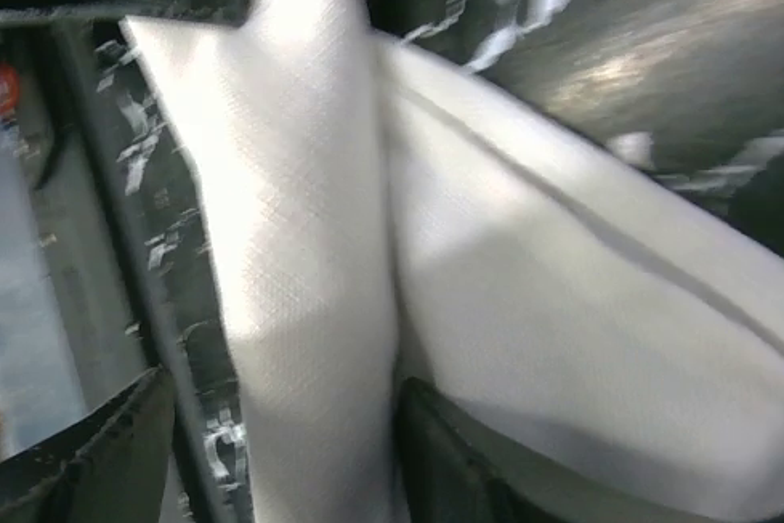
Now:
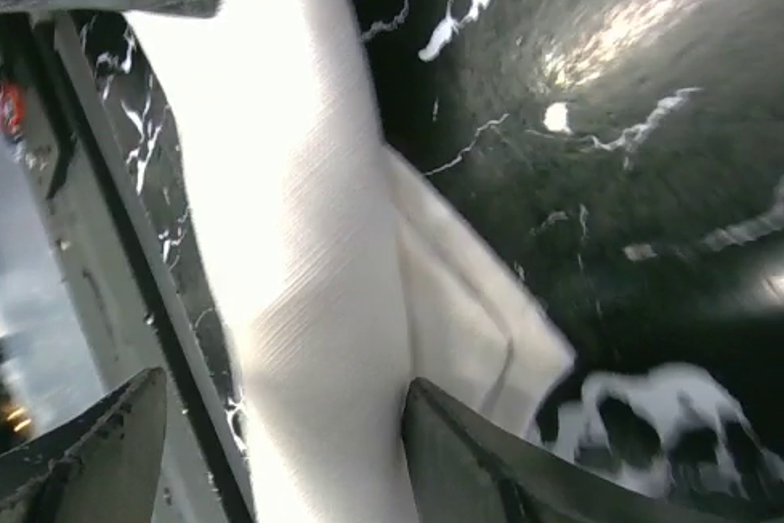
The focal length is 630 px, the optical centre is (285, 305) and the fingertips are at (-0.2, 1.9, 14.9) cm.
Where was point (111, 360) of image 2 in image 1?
[89, 363]
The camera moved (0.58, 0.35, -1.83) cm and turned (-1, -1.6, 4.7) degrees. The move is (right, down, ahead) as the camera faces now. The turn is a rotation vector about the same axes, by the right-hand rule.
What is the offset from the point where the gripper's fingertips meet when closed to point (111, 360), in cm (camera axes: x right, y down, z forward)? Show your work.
Same point in image 1: (89, 363)
Lens distortion: small
Without the rotation = (89, 363) rotated by (1, 1.6, -4.7) degrees = (113, 366)
Disparity in y = 366 − 360 = 6 px, too small to triangulate
Depth by eye ≈ 38.7 cm
Right of the camera = (x − centre x) × depth / focal length = (111 − 285) × 38.7 / 630 = -10.7 cm
Down from the camera = (y − centre y) × depth / focal length = (360 − 305) × 38.7 / 630 = 3.4 cm
From the fingertips = (right, down, depth) − fingertips = (-10.7, 3.4, 38.7) − (-0.2, 1.9, 14.9) = (-10.5, 1.5, 23.8) cm
Is that point where the fingertips would close? no
